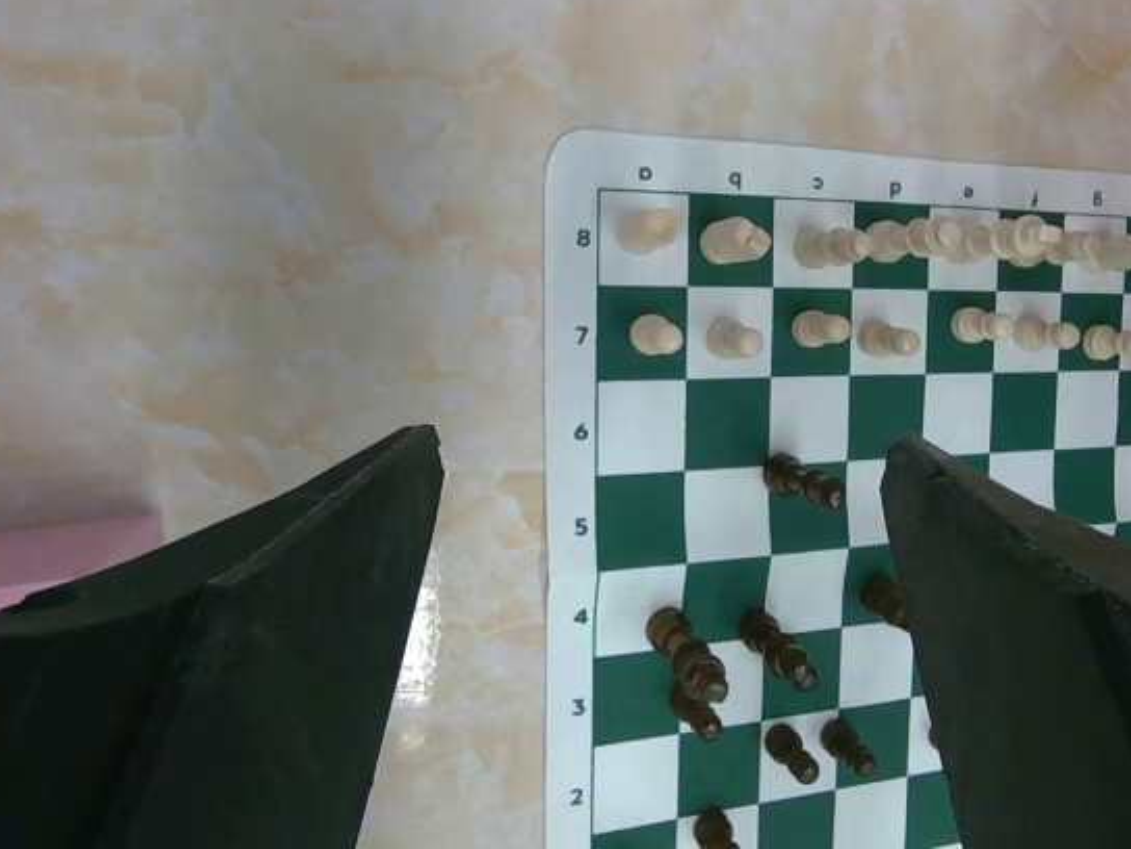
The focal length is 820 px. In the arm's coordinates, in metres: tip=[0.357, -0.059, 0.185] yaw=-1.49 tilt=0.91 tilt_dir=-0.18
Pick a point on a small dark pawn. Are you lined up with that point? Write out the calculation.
Small dark pawn: pixel (786, 750)
Going straight down, the gripper lands at: (524, 400)
Error right in the picture ≈ 0.107 m
Error up in the picture ≈ -0.148 m
Picture right, in the arm's axes = (cos(yaw), sin(yaw)) = (cos(-1.49), sin(-1.49)) = (0.081, -0.997)
Picture up, in the arm's axes = (-sin(yaw), cos(yaw)) = (0.997, 0.081)
Move = error right × picture right + error up × picture up = 0.107 × (0.081, -0.997) + (-0.148) × (0.997, 0.081) = (-0.139, -0.119) m
Target = tip + move = (0.357, -0.059) + (-0.139, -0.119) = (0.218, -0.178) m
Length of the move = √((-0.139)² + (-0.119)²) = 0.183 m
Lined up (within 0.02 m)? 0.183 ≥ 0.02, so no
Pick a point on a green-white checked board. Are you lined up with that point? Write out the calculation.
Green-white checked board: pixel (666, 517)
Going straight down, the gripper lands at: (524, 400)
Error right in the picture ≈ 0.056 m
Error up in the picture ≈ -0.049 m
Picture right, in the arm's axes = (cos(yaw), sin(yaw)) = (cos(-1.49), sin(-1.49)) = (0.081, -0.997)
Picture up, in the arm's axes = (-sin(yaw), cos(yaw)) = (0.997, 0.081)
Move = error right × picture right + error up × picture up = 0.056 × (0.081, -0.997) + (-0.049) × (0.997, 0.081) = (-0.044, -0.060) m
Target = tip + move = (0.357, -0.059) + (-0.044, -0.060) = (0.313, -0.119) m
Length of the move = √((-0.044)² + (-0.060)²) = 0.074 m
Lined up (within 0.02 m)? 0.074 ≥ 0.02, so no
